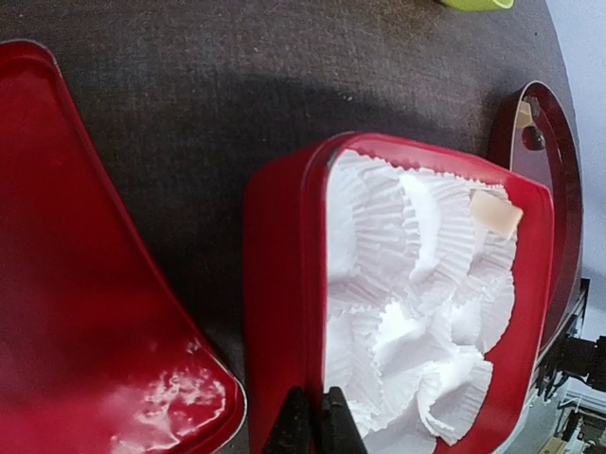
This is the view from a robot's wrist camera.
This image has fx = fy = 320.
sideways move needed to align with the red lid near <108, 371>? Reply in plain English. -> It's 82 millimeters left.
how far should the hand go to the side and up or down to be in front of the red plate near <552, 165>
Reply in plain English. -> Jog 312 millimeters right and 36 millimeters up.
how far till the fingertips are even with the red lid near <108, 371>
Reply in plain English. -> 7 millimeters from the fingertips.
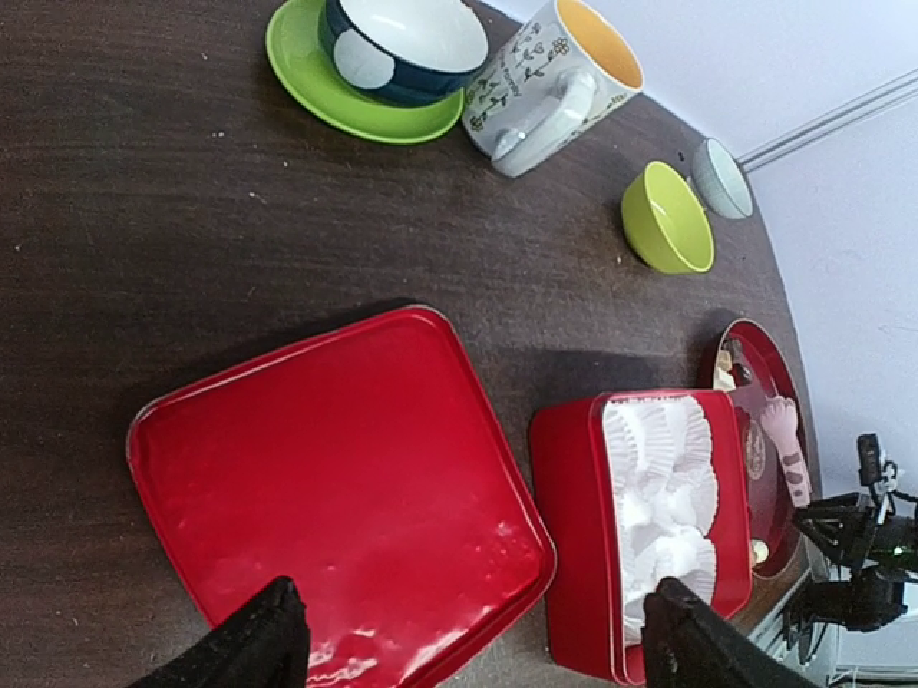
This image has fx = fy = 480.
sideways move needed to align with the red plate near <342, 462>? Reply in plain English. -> It's 67 millimeters left.
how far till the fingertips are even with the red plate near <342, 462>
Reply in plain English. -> 126 millimeters from the fingertips.
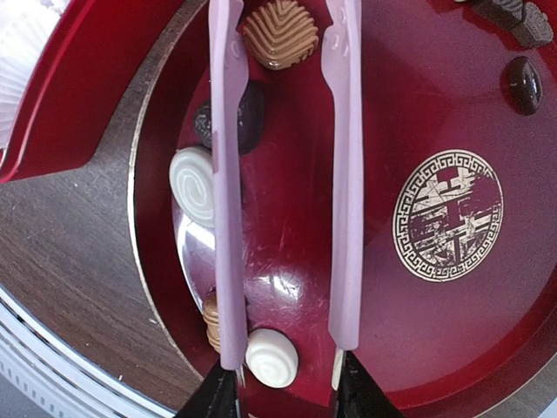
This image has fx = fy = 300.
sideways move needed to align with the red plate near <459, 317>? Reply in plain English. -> It's 105 millimeters right.
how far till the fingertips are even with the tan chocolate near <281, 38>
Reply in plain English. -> 67 millimeters from the fingertips.
